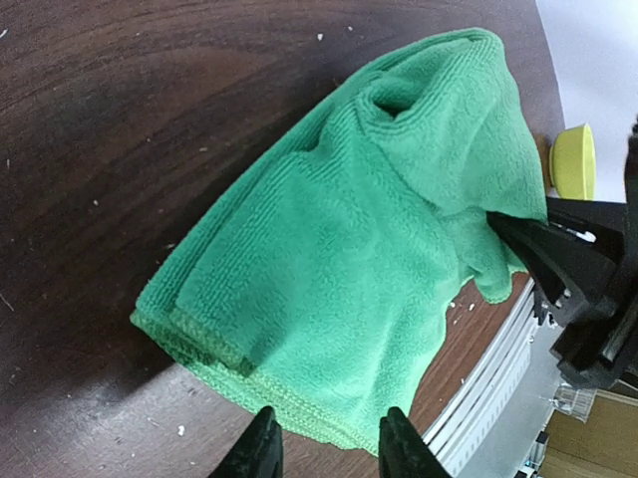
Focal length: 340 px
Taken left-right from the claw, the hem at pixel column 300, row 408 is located 0.012 meters to the left.
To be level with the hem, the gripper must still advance 0.021 meters.
